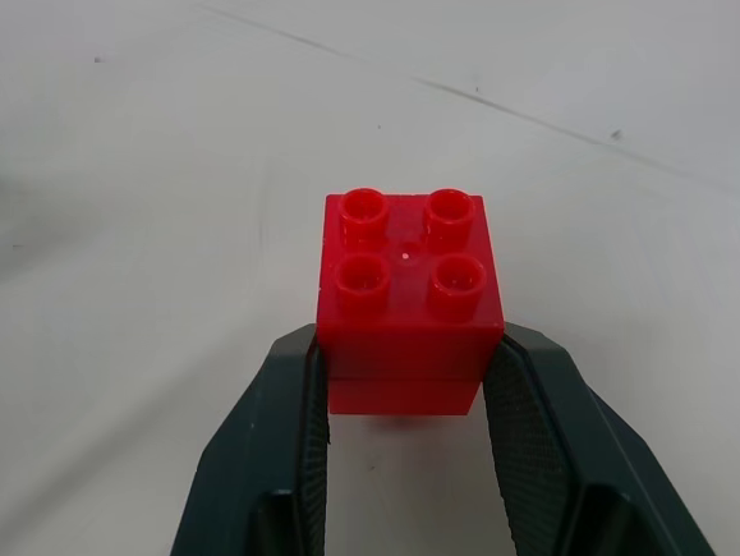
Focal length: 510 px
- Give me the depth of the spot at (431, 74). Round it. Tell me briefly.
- Approximately 20 cm.
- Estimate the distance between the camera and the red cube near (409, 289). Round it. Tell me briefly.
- Depth: 8 cm.
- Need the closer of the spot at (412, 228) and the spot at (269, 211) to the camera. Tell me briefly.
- The spot at (412, 228).
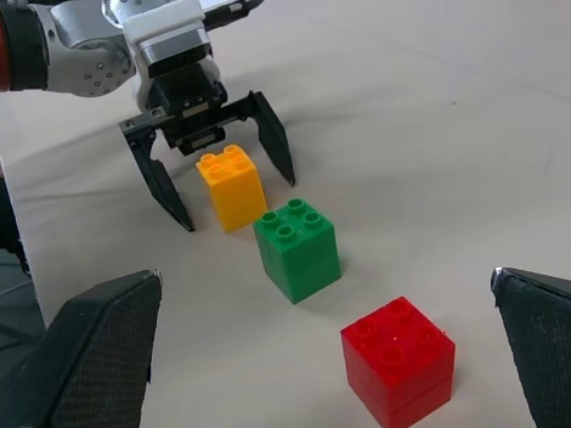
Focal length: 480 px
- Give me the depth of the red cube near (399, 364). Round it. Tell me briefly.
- Approximately 16 cm.
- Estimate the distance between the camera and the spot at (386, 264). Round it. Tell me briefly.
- Depth: 25 cm.
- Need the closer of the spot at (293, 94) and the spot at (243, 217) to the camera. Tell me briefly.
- The spot at (243, 217).
